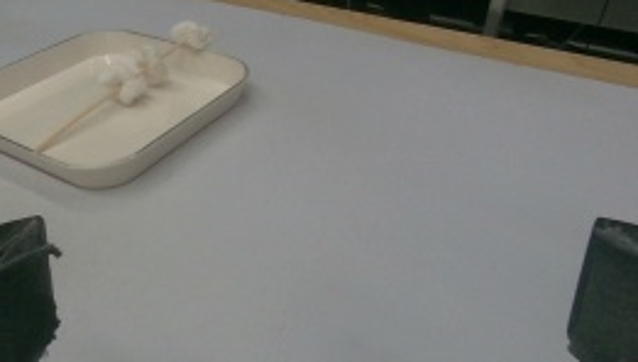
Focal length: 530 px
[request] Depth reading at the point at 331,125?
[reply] ~32.9 cm
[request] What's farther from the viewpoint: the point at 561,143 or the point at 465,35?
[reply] the point at 465,35
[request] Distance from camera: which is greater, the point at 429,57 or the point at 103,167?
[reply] the point at 429,57
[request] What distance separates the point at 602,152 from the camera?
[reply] ~31.9 cm
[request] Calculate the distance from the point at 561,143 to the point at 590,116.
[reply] ~4.5 cm
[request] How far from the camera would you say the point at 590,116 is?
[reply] ~35.4 cm
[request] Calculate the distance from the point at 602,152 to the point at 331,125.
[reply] ~15.3 cm
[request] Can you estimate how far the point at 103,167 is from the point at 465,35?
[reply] ~37.5 cm
